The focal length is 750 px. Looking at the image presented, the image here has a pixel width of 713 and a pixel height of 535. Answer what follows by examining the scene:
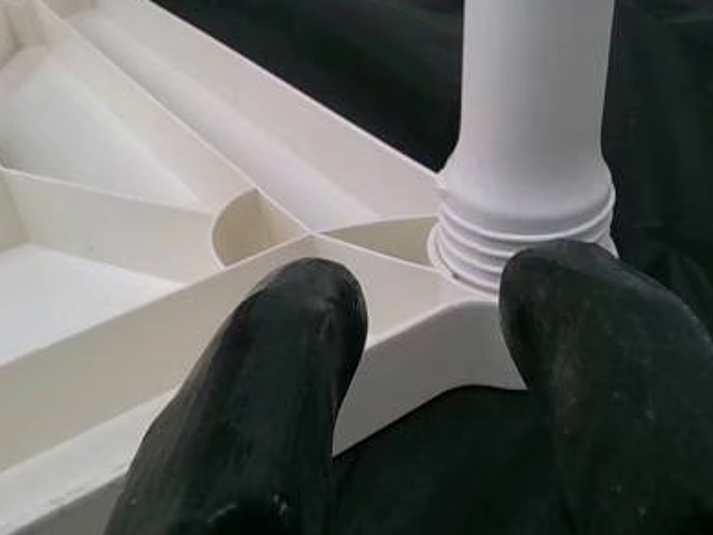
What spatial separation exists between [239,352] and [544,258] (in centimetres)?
4.3

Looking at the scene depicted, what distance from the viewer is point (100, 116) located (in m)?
0.352

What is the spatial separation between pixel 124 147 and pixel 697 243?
0.237 meters

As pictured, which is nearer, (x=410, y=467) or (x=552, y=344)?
(x=552, y=344)

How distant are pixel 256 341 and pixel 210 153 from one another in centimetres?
19.8

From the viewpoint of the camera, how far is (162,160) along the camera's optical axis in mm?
296

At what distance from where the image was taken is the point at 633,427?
64mm

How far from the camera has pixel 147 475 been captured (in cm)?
6.5

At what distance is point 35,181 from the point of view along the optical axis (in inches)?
9.96

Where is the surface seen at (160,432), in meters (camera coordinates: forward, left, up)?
(0.068, 0.017, -0.015)

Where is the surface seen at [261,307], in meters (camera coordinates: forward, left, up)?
(0.080, 0.010, -0.004)

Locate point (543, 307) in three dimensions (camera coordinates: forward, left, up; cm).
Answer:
(8.6, -2.2, -0.5)

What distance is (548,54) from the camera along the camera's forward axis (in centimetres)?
16.2

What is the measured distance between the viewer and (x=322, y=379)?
0.074 m

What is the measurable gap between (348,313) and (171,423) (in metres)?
0.029

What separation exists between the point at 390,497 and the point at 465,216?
72mm

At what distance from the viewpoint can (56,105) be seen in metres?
0.369

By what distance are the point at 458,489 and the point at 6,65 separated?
0.363 m

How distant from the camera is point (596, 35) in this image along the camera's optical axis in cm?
16.4
